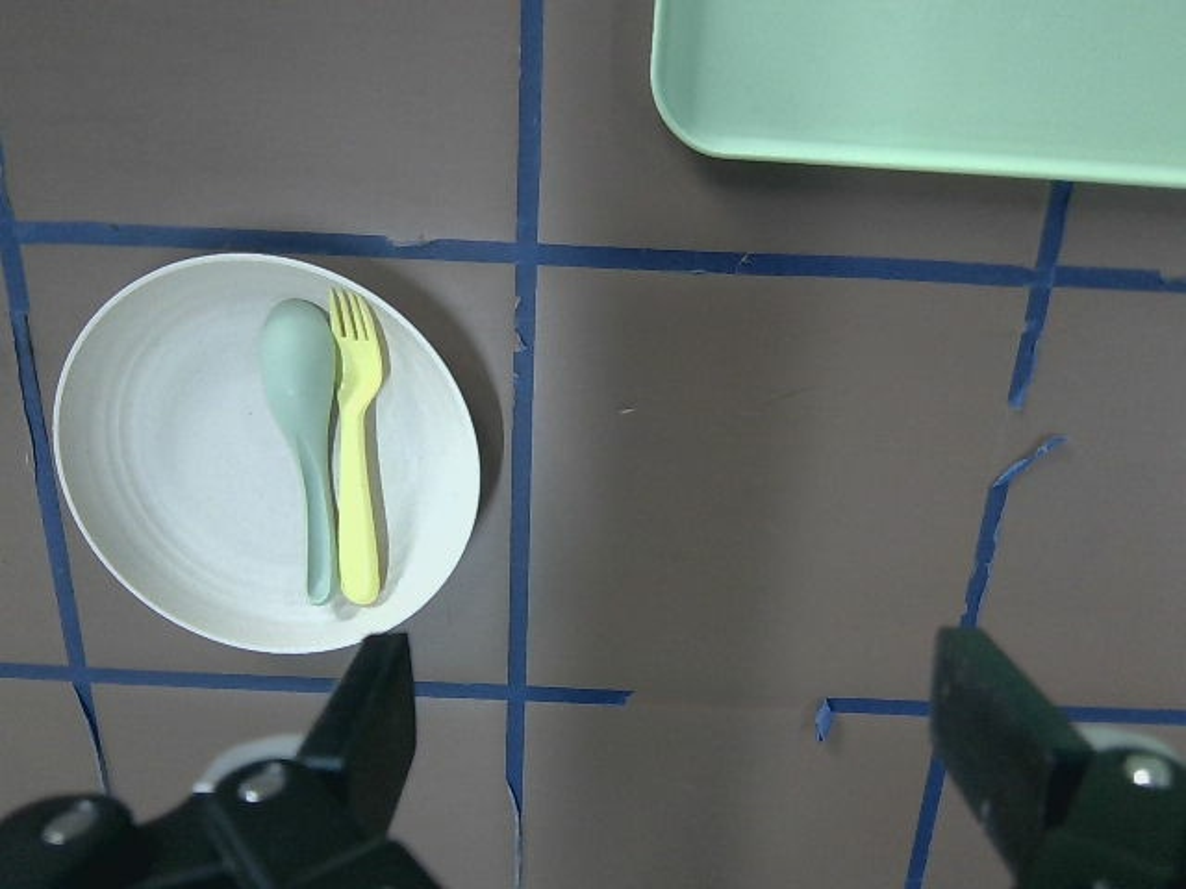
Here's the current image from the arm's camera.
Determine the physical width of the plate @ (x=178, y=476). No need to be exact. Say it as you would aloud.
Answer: Twenty centimetres
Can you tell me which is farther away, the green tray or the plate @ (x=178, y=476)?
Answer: The plate
